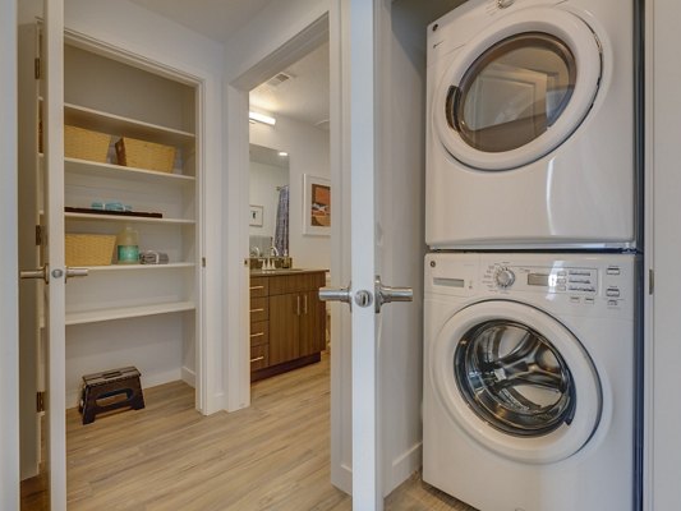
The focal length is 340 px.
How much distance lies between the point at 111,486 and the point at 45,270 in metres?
1.01

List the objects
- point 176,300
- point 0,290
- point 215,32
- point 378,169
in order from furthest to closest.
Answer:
point 176,300
point 215,32
point 0,290
point 378,169

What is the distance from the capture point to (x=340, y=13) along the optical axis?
1433 millimetres

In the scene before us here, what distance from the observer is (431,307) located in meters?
1.30

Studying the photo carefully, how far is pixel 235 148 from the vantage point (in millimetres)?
2127

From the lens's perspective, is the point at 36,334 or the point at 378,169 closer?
the point at 378,169

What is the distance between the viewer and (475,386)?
125cm

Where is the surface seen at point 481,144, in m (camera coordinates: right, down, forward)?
(0.51, -0.40, 1.22)

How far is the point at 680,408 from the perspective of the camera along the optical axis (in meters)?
0.72

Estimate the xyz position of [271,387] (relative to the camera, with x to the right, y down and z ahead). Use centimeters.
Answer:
(-51, 99, 253)

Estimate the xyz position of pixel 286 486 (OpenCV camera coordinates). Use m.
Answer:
(-0.23, 0.98, 1.44)

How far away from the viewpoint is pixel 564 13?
3.21 feet

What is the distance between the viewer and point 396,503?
132 centimetres

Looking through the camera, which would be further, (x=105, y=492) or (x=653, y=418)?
(x=105, y=492)

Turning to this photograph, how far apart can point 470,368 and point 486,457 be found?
29cm

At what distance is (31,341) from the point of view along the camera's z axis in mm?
1472

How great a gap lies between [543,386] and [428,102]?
3.68 feet

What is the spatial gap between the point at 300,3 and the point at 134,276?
6.61ft

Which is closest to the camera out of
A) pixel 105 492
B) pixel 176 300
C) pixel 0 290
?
pixel 0 290

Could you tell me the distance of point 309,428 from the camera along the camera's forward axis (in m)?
1.92

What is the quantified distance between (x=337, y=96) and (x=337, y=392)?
127 cm

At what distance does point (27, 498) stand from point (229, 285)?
123 centimetres

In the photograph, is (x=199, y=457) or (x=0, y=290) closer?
(x=0, y=290)
